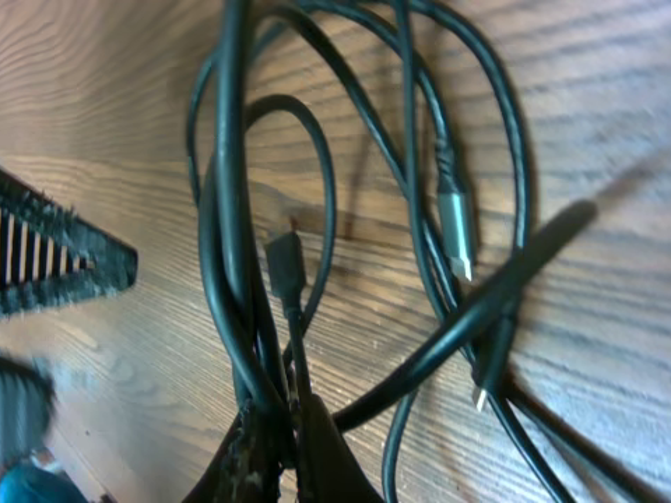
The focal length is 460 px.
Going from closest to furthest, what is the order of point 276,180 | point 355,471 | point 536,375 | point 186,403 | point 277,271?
point 355,471 < point 536,375 < point 277,271 < point 276,180 < point 186,403

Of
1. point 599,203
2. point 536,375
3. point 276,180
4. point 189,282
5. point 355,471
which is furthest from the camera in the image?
point 189,282

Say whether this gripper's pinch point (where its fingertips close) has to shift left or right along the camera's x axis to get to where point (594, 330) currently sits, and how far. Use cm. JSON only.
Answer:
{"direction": "right", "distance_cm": 7.8}

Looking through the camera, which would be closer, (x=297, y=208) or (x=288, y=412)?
(x=288, y=412)

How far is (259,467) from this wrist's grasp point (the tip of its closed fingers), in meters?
0.033

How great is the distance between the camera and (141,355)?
1.083 feet

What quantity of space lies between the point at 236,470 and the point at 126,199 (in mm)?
268

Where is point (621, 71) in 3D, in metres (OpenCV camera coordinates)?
(0.067, -0.042, 0.111)

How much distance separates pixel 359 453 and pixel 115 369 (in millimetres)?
267

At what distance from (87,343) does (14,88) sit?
0.243 m

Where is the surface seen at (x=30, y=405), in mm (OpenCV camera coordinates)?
(-55, 28, 77)

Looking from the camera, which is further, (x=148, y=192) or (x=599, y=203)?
(x=148, y=192)

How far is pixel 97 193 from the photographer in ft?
1.041

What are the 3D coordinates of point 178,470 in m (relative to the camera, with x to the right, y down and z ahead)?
(-0.120, 0.167, 0.336)

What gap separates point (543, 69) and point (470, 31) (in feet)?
0.075

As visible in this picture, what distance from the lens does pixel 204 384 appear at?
0.907 ft

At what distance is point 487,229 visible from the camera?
0.141m

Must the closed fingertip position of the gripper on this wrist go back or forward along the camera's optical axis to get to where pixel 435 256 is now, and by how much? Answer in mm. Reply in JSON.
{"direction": "forward", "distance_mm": 55}

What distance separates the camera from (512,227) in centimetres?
13.6

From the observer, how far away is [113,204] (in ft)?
0.992

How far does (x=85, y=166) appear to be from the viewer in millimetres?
320

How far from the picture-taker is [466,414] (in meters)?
0.161

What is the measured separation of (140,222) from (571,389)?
0.250 meters

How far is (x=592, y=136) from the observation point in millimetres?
118

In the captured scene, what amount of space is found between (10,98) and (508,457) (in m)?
0.488

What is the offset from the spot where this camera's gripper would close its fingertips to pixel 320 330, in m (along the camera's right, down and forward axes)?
(0.002, 0.000, 0.103)

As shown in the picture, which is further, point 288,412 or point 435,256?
point 435,256
